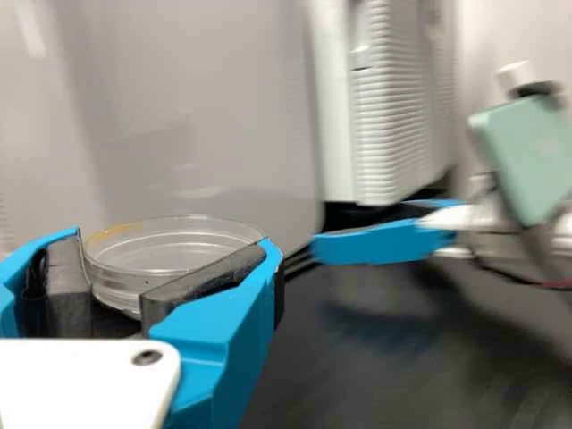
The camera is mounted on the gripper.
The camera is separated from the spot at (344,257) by 33 cm.
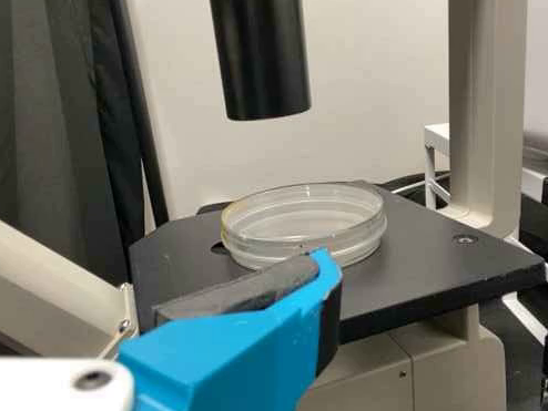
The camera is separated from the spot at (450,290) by 24 cm.
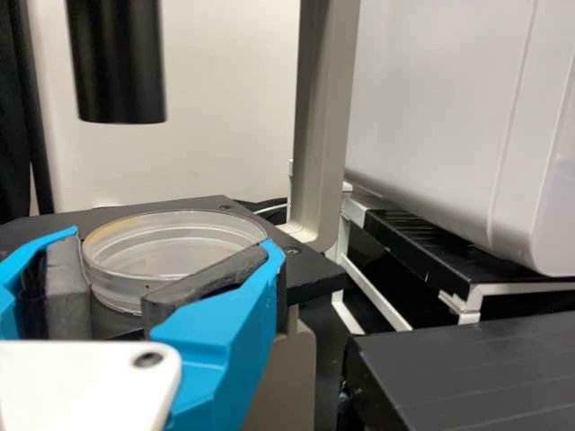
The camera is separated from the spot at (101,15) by 18 cm.
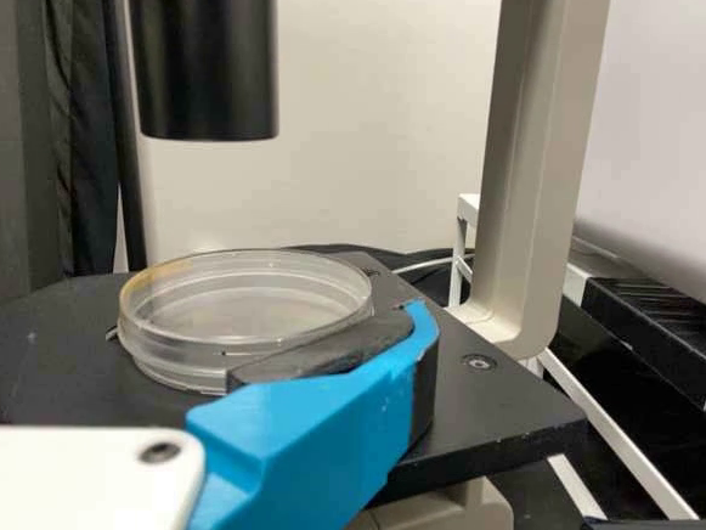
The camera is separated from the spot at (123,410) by 18 cm.
